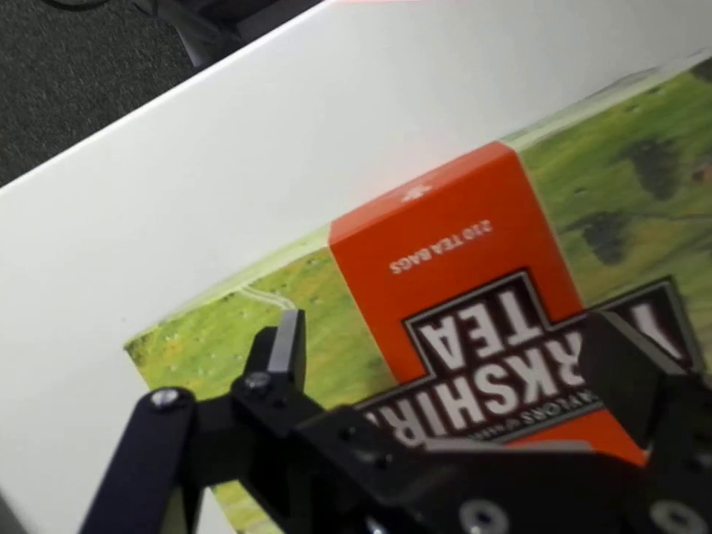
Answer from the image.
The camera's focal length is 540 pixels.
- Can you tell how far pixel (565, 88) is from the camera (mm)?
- 290 mm
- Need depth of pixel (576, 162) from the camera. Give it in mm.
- 176 mm
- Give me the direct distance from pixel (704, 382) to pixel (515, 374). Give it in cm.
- 8.4 cm
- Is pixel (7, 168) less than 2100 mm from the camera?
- Yes
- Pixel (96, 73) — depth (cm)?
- 129.2 cm
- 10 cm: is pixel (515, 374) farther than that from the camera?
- Yes
